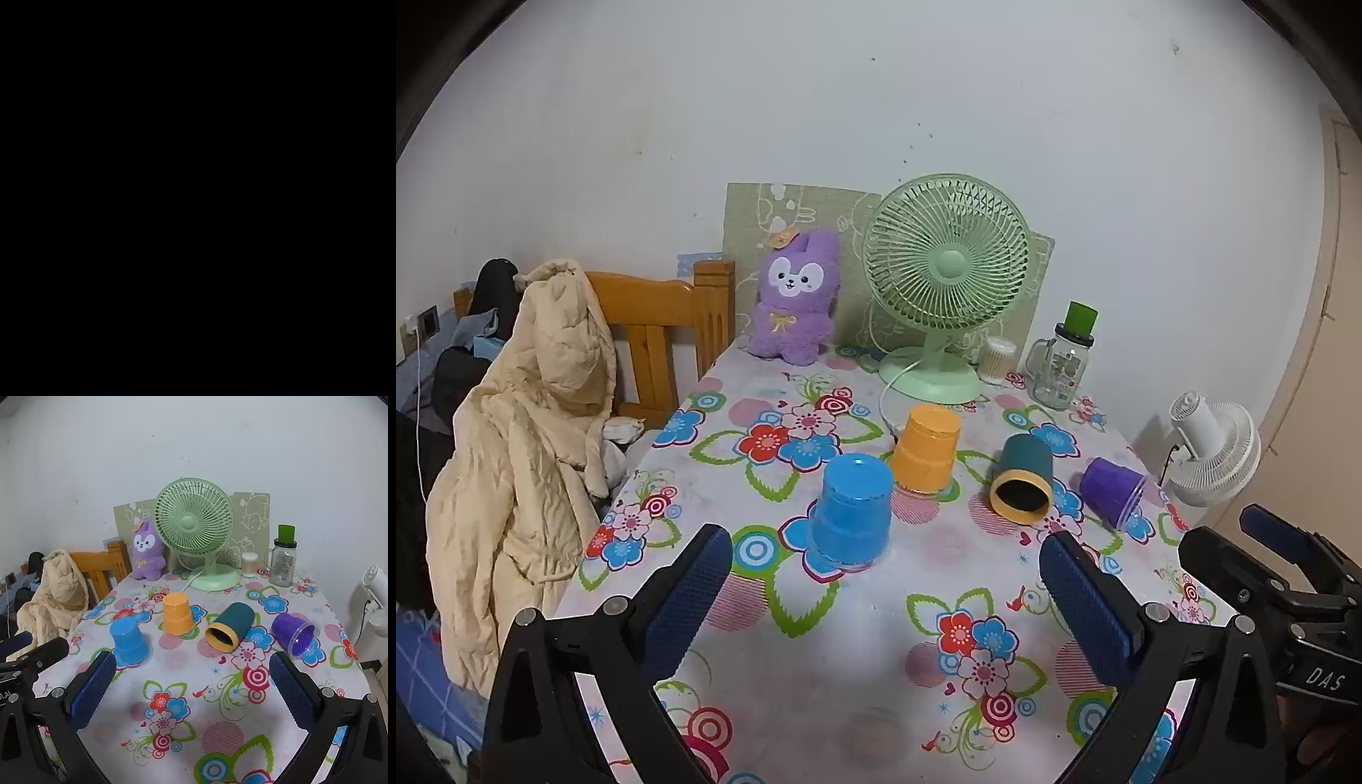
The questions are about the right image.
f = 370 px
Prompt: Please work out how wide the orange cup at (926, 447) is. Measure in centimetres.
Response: 6.1 cm

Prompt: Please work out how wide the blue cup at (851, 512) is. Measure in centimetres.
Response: 6.3 cm

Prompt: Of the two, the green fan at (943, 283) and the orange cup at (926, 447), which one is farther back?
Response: The green fan

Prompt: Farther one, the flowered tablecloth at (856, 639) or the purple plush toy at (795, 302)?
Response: The purple plush toy

